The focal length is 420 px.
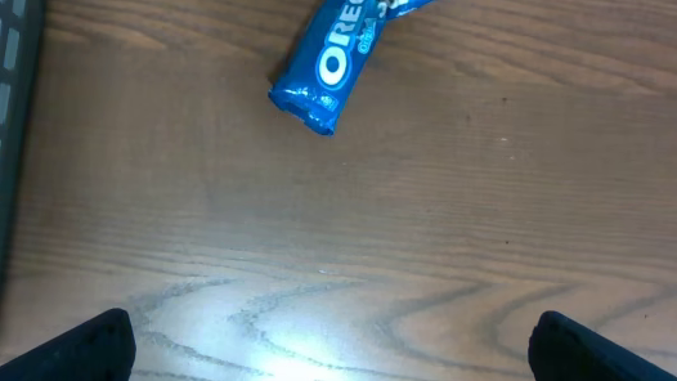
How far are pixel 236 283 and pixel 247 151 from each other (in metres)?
0.109

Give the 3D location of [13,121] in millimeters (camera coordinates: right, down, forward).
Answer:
(-230, -49, 287)

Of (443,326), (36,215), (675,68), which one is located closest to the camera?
(36,215)

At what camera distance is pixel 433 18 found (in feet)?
1.200

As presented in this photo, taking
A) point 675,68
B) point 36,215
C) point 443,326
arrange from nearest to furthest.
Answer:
point 36,215 < point 443,326 < point 675,68

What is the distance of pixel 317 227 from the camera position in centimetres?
35.1

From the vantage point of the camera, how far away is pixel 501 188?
37.7 cm

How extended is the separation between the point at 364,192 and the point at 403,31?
0.471 ft

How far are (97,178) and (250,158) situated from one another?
0.394 ft

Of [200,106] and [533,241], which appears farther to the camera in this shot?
[533,241]

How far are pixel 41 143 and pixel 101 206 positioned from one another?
66 mm

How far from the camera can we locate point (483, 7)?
0.373 m

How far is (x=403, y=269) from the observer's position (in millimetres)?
363

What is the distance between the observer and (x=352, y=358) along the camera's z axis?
14.02 inches

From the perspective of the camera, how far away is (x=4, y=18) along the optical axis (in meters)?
0.254

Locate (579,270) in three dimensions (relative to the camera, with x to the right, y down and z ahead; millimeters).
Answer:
(223, 74, 389)

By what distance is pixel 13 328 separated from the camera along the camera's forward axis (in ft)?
1.032

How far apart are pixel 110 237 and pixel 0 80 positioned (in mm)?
131

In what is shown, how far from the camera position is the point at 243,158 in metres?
0.341

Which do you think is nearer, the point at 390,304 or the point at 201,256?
the point at 201,256

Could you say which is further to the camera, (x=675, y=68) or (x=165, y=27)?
(x=675, y=68)

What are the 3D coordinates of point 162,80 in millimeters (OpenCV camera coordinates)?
(-141, -88, 330)

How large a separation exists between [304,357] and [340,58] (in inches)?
9.62
